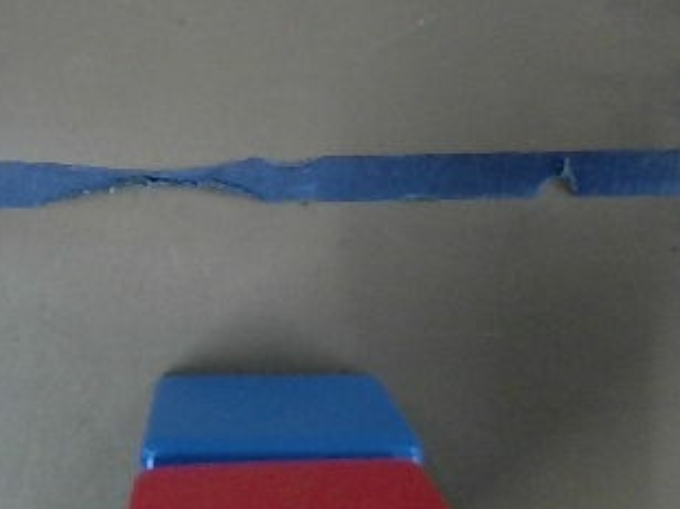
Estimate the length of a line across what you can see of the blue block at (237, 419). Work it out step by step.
Physical size ≈ 4.8 cm
Edges: (147, 422), (399, 416)
Size in the image = √((399 - 147)² + (422 - 416)²) = 252 px
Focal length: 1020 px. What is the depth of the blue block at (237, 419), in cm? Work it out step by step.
Distance from the camera = focal length · physical size / size in the image = 1020 · 4.8 / 252 = 19.4 cm
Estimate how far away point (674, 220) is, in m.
0.221
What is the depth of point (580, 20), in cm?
21.4
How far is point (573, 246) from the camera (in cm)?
22.2
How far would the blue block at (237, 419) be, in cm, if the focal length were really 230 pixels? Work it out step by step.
Distance from the camera = focal length · physical size / size in the image = 230 · 4.8 / 252 = 4.4 cm
